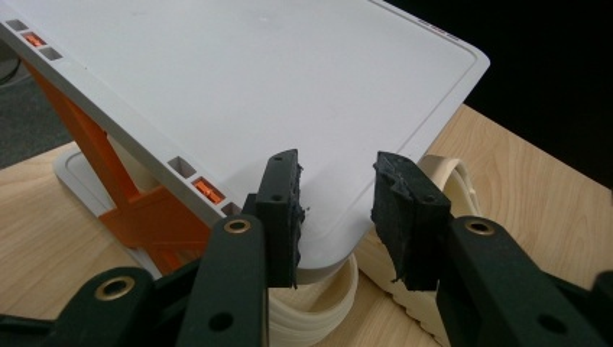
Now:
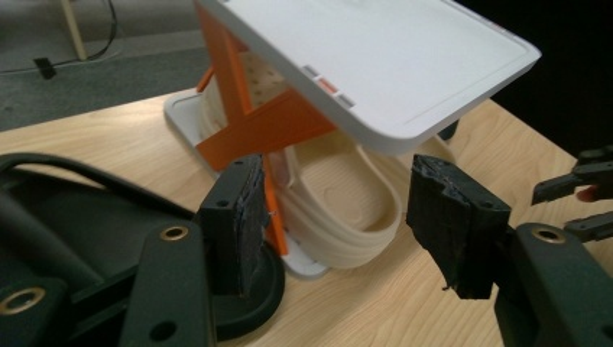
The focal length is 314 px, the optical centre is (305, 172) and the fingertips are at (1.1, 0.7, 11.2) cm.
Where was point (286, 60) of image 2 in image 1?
[144, 150]
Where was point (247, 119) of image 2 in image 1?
[134, 208]
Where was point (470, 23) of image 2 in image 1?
[409, 28]
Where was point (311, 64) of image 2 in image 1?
[183, 154]
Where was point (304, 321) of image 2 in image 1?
out of view
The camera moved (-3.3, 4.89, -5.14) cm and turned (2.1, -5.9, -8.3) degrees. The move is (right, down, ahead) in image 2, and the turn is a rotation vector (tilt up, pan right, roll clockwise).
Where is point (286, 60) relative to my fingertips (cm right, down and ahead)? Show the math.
Match in image 1: (144, 150)
Lens distortion: small
With the camera's turn undone = (144, 150) rotated by (-2.1, 5.9, 8.3) degrees = (187, 143)
Parallax in x = 187 - 286 = -99 px
Pixels from centre = 187 - 305 = -118 px
Depth = (focal length * move right - pixels from centre * move ahead) / parallax = (314 * (-3.3) - (-118) * (-5.14)) / (-99) = (-1036.2 - 606.52) / (-99) = -1642.72 / (-99) = 16.6 cm
Right of the camera = (x - centre x) * depth / focal length = (286 - 305) * 16.6 / 314 = -1.0 cm
Down from the camera = (y - centre y) * depth / focal length = (60 - 172) * 16.6 / 314 = -5.9 cm
Offset = (right, down, depth) - fingertips = (-1.0, -5.9, 16.6) - (1.1, 0.7, 11.2) = (-2.1, -6.6, 5.4) cm
Would the fingertips close on that exact spot? no
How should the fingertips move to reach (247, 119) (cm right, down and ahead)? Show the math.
Match in image 1: (134, 208)
Lens distortion: small
With the camera's turn undone = (134, 208) rotated by (-2.1, 5.9, 8.3) degrees = (169, 196)
Parallax in x = 169 - 247 = -78 px
Pixels from centre = 169 - 305 = -136 px
Depth = (focal length * move right - pixels from centre * move ahead) / parallax = (314 * (-3.3) - (-136) * (-5.14)) / (-78) = (-1036.2 - 699.04) / (-78) = -1735.24 / (-78) = 22.2 cm
Right of the camera = (x - centre x) * depth / focal length = (247 - 305) * 22.2 / 314 = -4.1 cm
Down from the camera = (y - centre y) * depth / focal length = (119 - 172) * 22.2 / 314 = -3.7 cm
Offset = (right, down, depth) - fingertips = (-4.1, -3.7, 22.2) - (1.1, 0.7, 11.2) = (-5.2, -4.4, 11.0) cm
Would the fingertips close on that exact spot? no
